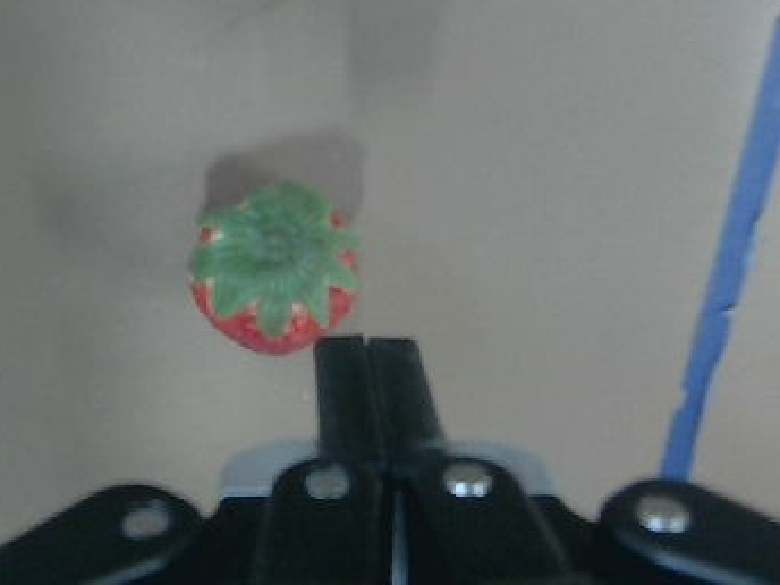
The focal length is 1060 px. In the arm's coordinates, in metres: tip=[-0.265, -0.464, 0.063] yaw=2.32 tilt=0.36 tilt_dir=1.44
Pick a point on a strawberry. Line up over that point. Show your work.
Strawberry: pixel (275, 273)
Spot straight below the gripper: (293, 225)
Offset right in the image ≈ -0.004 m
Offset up in the image ≈ -0.007 m
Image right, in the arm's axes = (cos(yaw), sin(yaw)) = (cos(2.32), sin(2.32)) = (-0.681, 0.732)
Image up, in the arm's axes = (-sin(yaw), cos(yaw)) = (-0.732, -0.681)
Move = offset right × image right + offset up × image up = -0.004 × (-0.681, 0.732) + (-0.007) × (-0.732, -0.681) = (0.008, 0.002) m
Goal = tip + move = (-0.265, -0.464) + (0.008, 0.002) = (-0.257, -0.462) m
Distance to move = √(0.008² + 0.002²) = 0.008 m
Lined up already (within 0.02 m)? 0.008 < 0.02, so yes
